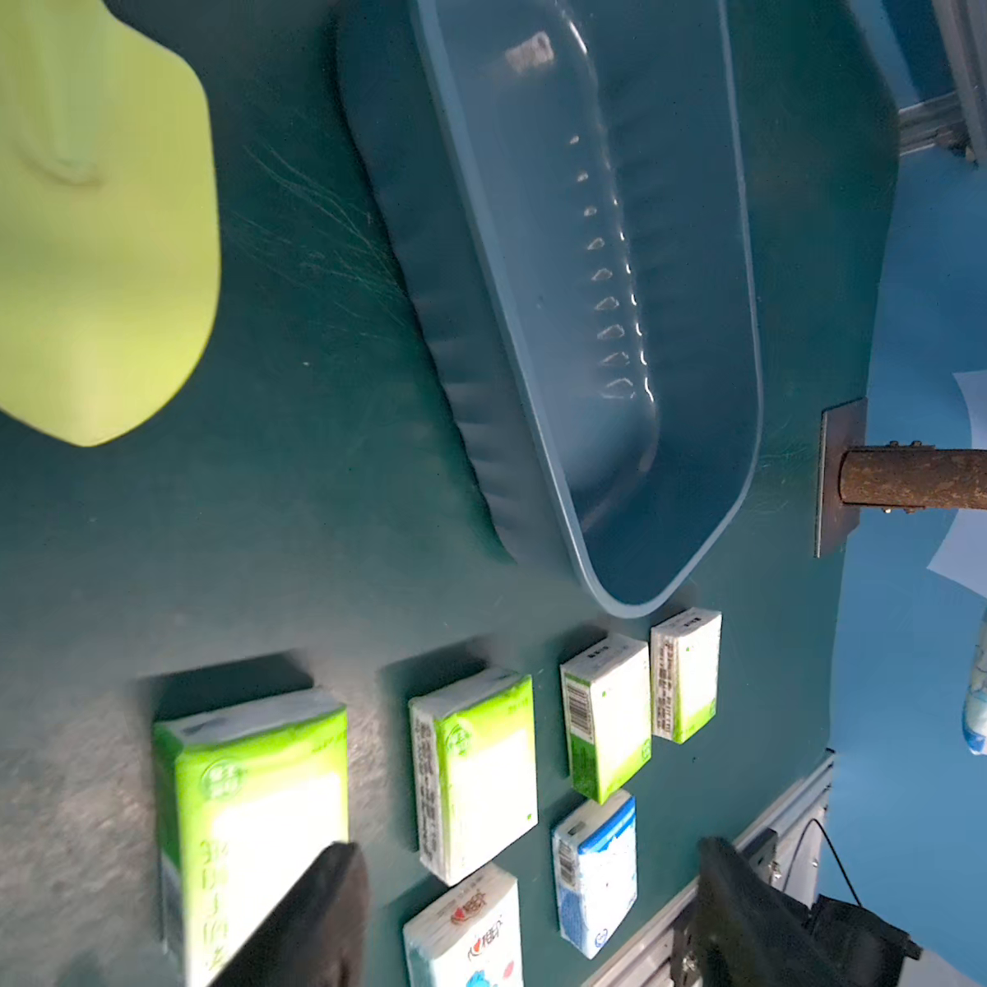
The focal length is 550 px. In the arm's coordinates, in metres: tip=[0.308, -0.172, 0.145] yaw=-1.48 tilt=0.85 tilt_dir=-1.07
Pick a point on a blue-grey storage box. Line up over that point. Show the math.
Blue-grey storage box: pixel (541, 121)
Spot straight below the gripper: (250, 639)
Offset right in the image: about 0.131 m
Offset up in the image: about 0.189 m
Image right, in the arm's axes = (cos(yaw), sin(yaw)) = (cos(-1.48), sin(-1.48)) = (0.091, -0.996)
Image up, in the arm's axes = (-sin(yaw), cos(yaw)) = (0.996, 0.091)
Move = offset right * image right + offset up * image up = 0.131 * (0.091, -0.996) + 0.189 * (0.996, 0.091) = (0.200, -0.113) m
New position = tip + move = (0.308, -0.172) + (0.200, -0.113) = (0.508, -0.285) m
Length of the move = sqrt(0.200^2 + (-0.113)^2) = 0.230 m
Lined up before the move (within 0.02 m)? 0.230 >= 0.02, so no
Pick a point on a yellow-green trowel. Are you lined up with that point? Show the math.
Yellow-green trowel: pixel (20, 162)
Spot straight below the gripper: (250, 639)
Offset right in the image: about -0.044 m
Offset up in the image: about 0.123 m
Image right, in the arm's axes = (cos(yaw), sin(yaw)) = (cos(-1.48), sin(-1.48)) = (0.091, -0.996)
Image up, in the arm's axes = (-sin(yaw), cos(yaw)) = (0.996, 0.091)
Move = offset right * image right + offset up * image up = -0.044 * (0.091, -0.996) + 0.123 * (0.996, 0.091) = (0.119, 0.055) m
New position = tip + move = (0.308, -0.172) + (0.119, 0.055) = (0.427, -0.117) m
Length of the move = sqrt(0.119^2 + 0.055^2) = 0.131 m
Lined up (within 0.02 m)? 0.131 >= 0.02, so no
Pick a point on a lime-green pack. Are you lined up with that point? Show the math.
Lime-green pack: pixel (251, 766)
Spot straight below the gripper: (250, 639)
Offset right in the image: about -0.011 m
Offset up in the image: about -0.028 m
Image right, in the arm's axes = (cos(yaw), sin(yaw)) = (cos(-1.48), sin(-1.48)) = (0.091, -0.996)
Image up, in the arm's axes = (-sin(yaw), cos(yaw)) = (0.996, 0.091)
Move = offset right * image right + offset up * image up = -0.011 * (0.091, -0.996) + (-0.028) * (0.996, 0.091) = (-0.029, 0.008) m
New position = tip + move = (0.308, -0.172) + (-0.029, 0.008) = (0.279, -0.164) m
Length of the move = sqrt((-0.029)^2 + 0.008^2) = 0.030 m
Lined up (within 0.02 m)? 0.030 >= 0.02, so no
